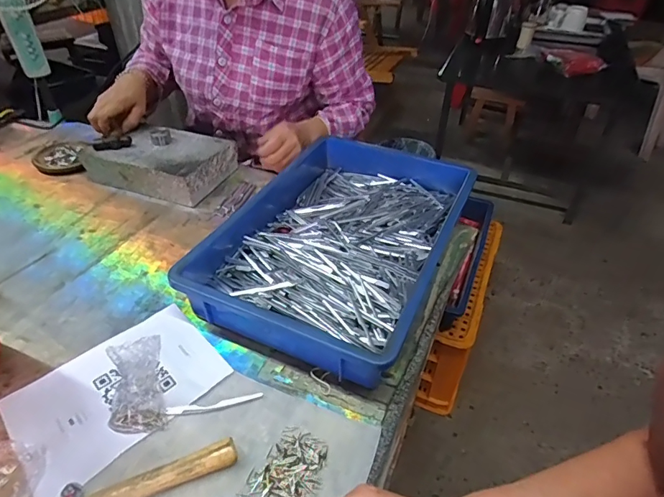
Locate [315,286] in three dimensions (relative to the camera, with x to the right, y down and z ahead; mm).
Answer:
(-22, 48, 565)

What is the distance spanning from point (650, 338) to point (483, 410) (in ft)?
1.63

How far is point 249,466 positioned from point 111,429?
149 millimetres

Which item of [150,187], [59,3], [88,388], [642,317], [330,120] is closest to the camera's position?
[88,388]

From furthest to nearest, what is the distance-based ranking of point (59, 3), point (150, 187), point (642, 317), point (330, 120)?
point (59, 3)
point (642, 317)
point (330, 120)
point (150, 187)

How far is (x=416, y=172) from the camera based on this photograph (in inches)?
29.50

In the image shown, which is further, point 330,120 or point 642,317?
point 642,317

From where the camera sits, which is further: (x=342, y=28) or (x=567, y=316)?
(x=567, y=316)

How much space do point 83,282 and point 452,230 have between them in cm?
54.9

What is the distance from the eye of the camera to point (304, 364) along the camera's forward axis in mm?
518

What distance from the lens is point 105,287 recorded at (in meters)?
0.61

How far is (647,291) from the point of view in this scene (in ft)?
4.11

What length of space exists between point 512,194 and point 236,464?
145.4 cm

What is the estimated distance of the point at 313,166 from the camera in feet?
2.72

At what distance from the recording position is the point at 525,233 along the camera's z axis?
1.45 meters

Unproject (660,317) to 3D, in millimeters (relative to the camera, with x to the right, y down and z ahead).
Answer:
(876, 185, 1178)

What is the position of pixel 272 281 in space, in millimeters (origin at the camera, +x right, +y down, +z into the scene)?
(-78, 43, 581)

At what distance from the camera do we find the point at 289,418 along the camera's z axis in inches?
18.54

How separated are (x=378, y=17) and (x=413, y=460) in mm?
1861

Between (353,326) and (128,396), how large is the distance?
258 mm

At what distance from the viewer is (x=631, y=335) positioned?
1.16 metres

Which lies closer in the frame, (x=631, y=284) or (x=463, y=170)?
(x=463, y=170)

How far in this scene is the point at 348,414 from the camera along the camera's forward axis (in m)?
0.47
